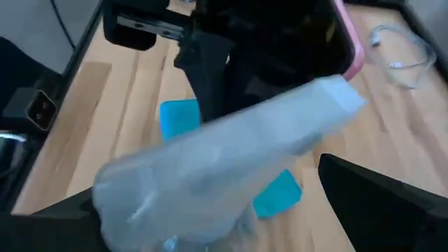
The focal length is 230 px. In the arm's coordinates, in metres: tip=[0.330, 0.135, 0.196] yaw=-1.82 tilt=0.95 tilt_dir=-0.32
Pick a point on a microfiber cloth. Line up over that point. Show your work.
Microfiber cloth: pixel (281, 196)
Where the gripper would land: (217, 233)
Gap right in the image ≈ 0.083 m
Gap up in the image ≈ 0.046 m
Image right, in the arm's axes = (cos(yaw), sin(yaw)) = (cos(-1.82), sin(-1.82)) = (-0.247, -0.969)
Image up, in the arm's axes = (-sin(yaw), cos(yaw)) = (0.969, -0.247)
Move = gap right · image right + gap up · image up = 0.083 · (-0.247, -0.969) + 0.046 · (0.969, -0.247) = (0.024, -0.092) m
Target = tip + move = (0.330, 0.135) + (0.024, -0.092) = (0.354, 0.043) m
Distance to move = √(0.024² + (-0.092)²) = 0.095 m
Lined up before moving (within 0.02 m)? 0.095 ≥ 0.02, so no
